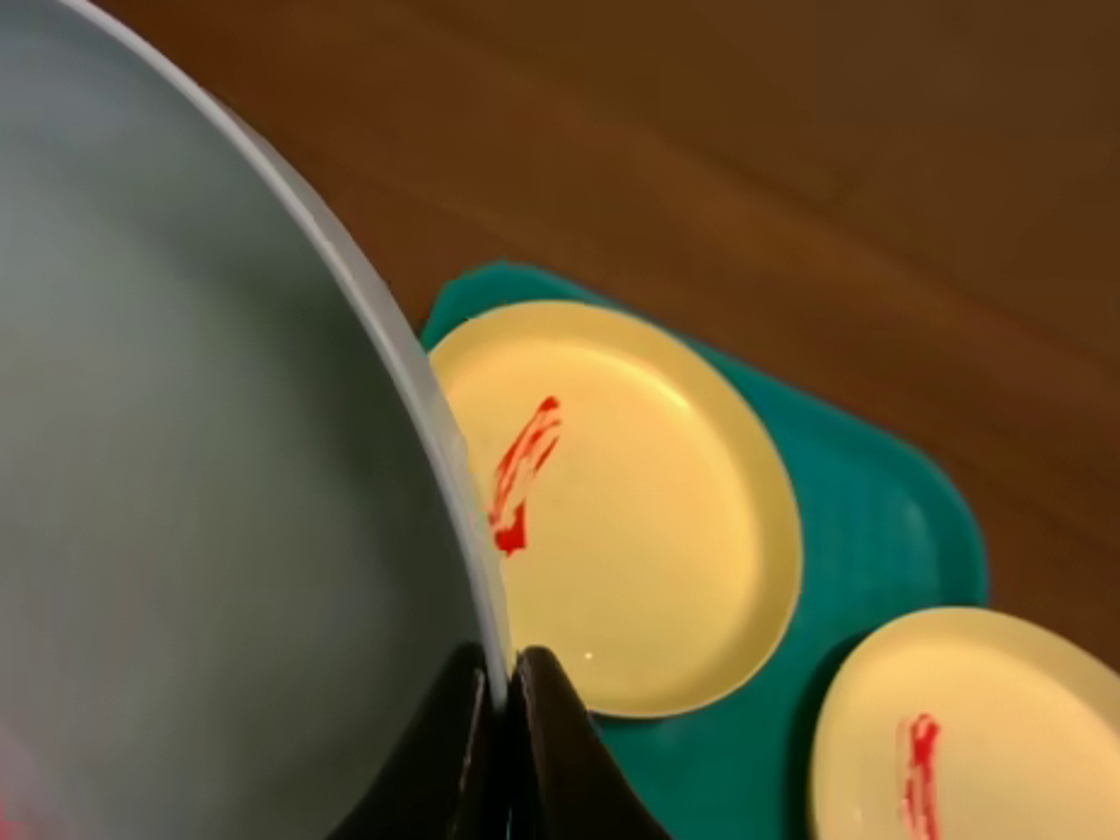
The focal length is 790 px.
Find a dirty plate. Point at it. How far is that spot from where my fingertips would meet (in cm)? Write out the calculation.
Where the fingertips would meet: at (498, 690), depth ≈ 9.5 cm
Dirty plate: at (628, 469), depth ≈ 36.7 cm
Ahead = object depth − fingertip depth = 36.7 − 9.5 = 27.2 cm
Right of the fingertips ≈ 6.0 cm
Down from the fingertips ≈ -0.4 cm
Straight-line distance = √(ahead² + right² + down²) = √(27.2² + 6.0² + (-0.4)²) = 27.9 cm
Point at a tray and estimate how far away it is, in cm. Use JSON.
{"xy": [713, 763], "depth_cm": 30.9}
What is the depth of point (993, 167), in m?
0.496
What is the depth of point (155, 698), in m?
0.141
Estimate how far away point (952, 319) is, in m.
0.539
